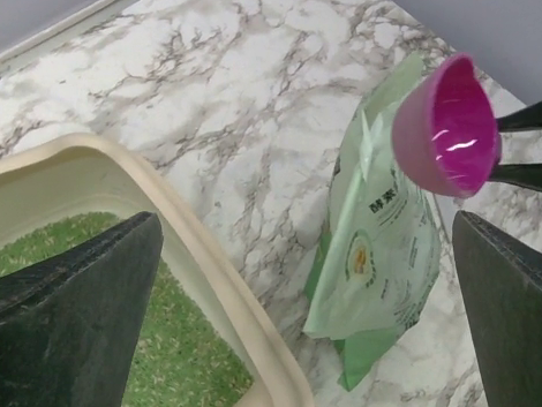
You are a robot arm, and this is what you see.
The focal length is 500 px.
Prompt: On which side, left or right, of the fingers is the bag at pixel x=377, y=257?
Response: Right

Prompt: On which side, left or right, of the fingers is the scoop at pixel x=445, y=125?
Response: Right

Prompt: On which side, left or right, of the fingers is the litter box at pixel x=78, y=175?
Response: Left

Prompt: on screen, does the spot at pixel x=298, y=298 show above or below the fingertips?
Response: Below

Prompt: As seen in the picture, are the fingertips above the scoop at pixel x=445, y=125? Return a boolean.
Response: False

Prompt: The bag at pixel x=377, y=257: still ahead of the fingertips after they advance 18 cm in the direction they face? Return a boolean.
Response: False

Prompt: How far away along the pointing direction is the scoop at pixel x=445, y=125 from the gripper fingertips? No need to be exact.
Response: Approximately 9 cm

